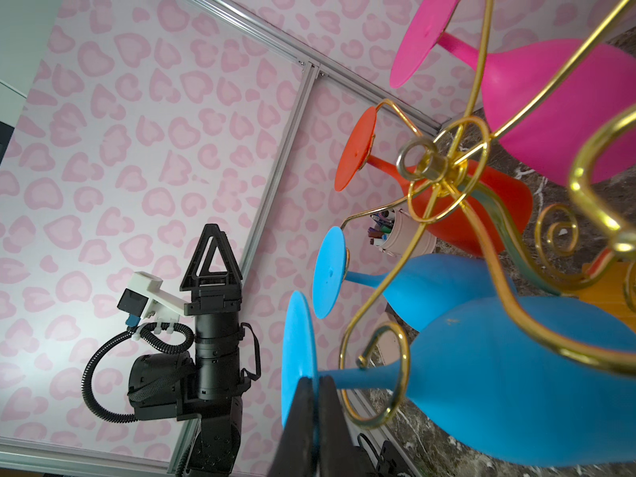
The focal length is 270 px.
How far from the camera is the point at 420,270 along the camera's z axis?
0.250m

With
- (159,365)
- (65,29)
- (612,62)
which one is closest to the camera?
(612,62)

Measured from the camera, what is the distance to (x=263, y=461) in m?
0.720

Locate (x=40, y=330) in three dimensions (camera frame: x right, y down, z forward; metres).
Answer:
(-0.623, 0.193, 0.584)

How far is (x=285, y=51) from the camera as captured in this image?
687mm

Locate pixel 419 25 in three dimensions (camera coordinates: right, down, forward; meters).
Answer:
(0.071, -0.141, 0.191)

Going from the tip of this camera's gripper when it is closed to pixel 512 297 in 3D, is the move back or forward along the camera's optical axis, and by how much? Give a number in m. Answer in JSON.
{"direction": "back", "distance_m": 0.018}

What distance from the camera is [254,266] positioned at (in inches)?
27.70

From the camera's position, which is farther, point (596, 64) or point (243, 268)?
point (243, 268)

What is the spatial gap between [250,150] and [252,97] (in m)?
0.127

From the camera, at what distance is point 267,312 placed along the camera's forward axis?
716 mm

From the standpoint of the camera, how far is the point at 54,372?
1.939 ft

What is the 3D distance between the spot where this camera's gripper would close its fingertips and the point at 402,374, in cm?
3.9

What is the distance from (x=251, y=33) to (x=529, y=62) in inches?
27.02

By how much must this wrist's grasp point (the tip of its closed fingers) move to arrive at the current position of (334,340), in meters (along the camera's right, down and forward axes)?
(0.048, 0.221, 0.665)

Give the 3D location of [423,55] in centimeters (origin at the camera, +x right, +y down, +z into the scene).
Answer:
(6.4, -10.5, 16.6)

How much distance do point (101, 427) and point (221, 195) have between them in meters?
0.585

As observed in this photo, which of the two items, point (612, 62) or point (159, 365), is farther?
point (159, 365)

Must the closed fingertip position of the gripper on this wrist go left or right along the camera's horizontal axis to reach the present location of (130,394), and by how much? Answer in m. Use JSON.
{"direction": "left", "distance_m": 0.224}

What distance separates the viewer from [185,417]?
334mm

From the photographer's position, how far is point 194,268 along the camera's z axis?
0.324 metres

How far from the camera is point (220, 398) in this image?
0.342 meters

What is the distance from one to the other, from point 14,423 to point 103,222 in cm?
45.3

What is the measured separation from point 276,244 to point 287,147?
241mm

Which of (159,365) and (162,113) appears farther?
(162,113)

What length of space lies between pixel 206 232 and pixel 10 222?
58.9 centimetres

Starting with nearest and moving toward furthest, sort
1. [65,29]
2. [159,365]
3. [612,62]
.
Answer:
[612,62], [159,365], [65,29]
